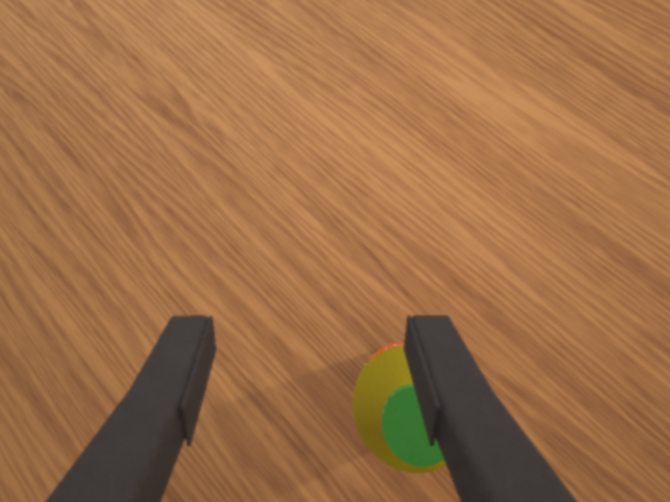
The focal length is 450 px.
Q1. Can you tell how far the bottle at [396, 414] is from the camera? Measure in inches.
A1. ~7.6 in

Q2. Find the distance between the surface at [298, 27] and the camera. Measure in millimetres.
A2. ~426 mm

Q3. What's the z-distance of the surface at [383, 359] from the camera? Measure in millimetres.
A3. ~242 mm

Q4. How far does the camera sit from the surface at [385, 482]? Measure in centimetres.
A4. ~34.8 cm

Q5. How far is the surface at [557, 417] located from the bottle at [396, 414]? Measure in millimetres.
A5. ~207 mm

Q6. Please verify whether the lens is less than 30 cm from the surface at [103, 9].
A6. No

